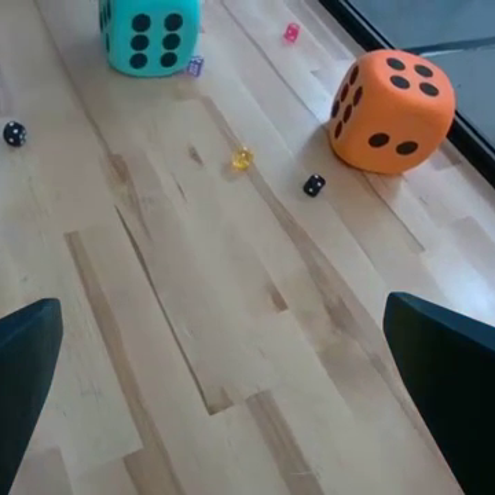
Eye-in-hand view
Before I do anything, I need to know how wide the orange die near (393, 105) is.
Options: 98mm | 177mm
=> 98mm
